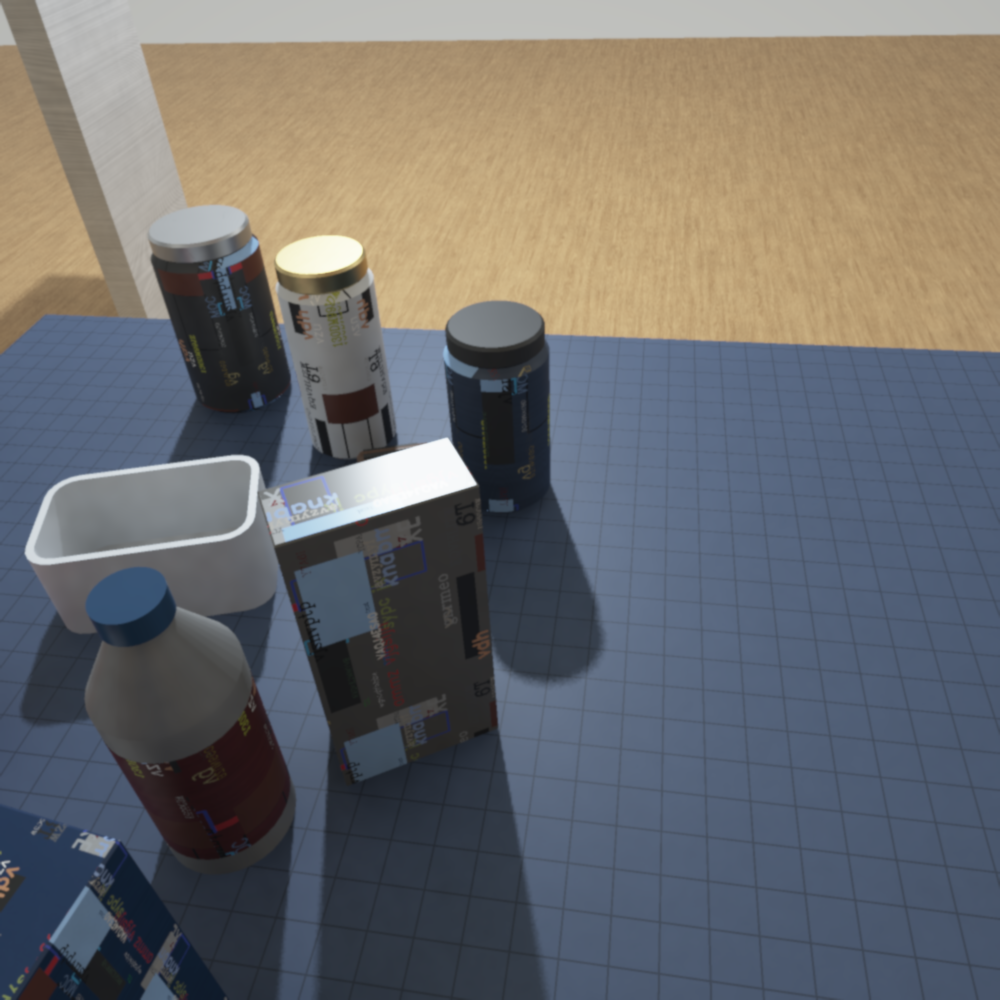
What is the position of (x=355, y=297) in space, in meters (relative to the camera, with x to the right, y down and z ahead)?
(-0.095, -0.134, 0.566)

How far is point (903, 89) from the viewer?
3.47 metres

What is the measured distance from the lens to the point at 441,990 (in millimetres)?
367

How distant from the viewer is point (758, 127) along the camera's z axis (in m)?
3.21

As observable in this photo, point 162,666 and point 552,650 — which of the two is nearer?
point 162,666

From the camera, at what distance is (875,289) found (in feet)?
7.34

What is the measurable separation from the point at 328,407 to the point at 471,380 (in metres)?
0.14

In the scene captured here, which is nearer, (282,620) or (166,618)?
(166,618)

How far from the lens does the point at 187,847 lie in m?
0.39

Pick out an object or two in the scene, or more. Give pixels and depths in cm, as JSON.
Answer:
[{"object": "bottle", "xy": [186, 725], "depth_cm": 33.9}, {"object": "box", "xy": [390, 603], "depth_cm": 37.3}]

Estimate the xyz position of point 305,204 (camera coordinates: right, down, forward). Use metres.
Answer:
(-0.646, -0.982, 2.847)

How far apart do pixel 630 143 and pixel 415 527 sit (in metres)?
3.13

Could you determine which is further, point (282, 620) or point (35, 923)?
point (282, 620)

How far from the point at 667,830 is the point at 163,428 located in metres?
0.50

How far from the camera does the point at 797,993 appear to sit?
36.0cm

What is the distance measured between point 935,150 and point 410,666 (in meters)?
3.25

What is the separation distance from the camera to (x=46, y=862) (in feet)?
0.70

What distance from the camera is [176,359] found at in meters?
0.77
